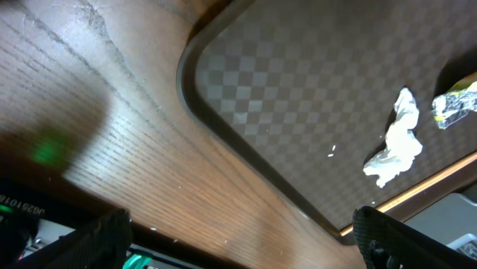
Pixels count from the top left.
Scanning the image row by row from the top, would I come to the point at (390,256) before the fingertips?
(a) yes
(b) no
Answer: b
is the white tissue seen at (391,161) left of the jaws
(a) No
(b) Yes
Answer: a
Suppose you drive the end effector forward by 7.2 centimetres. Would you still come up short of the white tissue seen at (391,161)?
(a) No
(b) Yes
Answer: b
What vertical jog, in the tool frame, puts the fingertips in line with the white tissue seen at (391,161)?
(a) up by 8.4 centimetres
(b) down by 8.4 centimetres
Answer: b
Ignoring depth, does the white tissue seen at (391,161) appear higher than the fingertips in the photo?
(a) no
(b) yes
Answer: b
